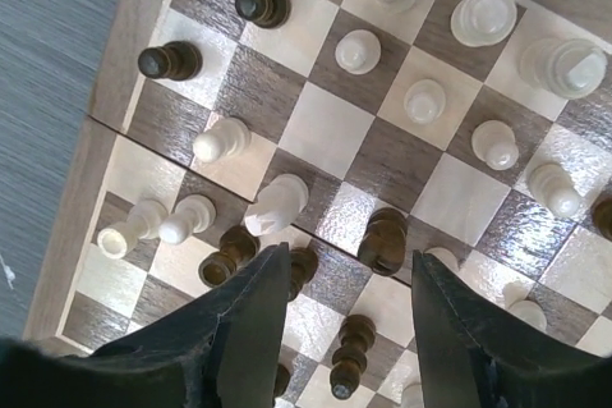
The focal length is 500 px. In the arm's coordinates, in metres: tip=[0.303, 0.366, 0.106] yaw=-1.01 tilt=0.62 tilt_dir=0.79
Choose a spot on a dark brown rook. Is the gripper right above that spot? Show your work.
Dark brown rook: at (357, 335)
Spot straight below the gripper: (368, 216)
Error right in the picture: about -0.005 m
Error up in the picture: about -0.056 m
Picture right, in the arm's axes = (cos(yaw), sin(yaw)) = (cos(-1.01), sin(-1.01)) = (0.532, -0.847)
Picture up, in the arm's axes = (-sin(yaw), cos(yaw)) = (0.847, 0.532)
Move = error right * picture right + error up * picture up = -0.005 * (0.532, -0.847) + (-0.056) * (0.847, 0.532) = (-0.050, -0.026) m
Target = tip + move = (0.303, 0.366) + (-0.050, -0.026) = (0.253, 0.340) m
Distance to move = sqrt((-0.050)^2 + (-0.026)^2) = 0.056 m
Lined up (within 0.02 m)? 0.056 >= 0.02, so no
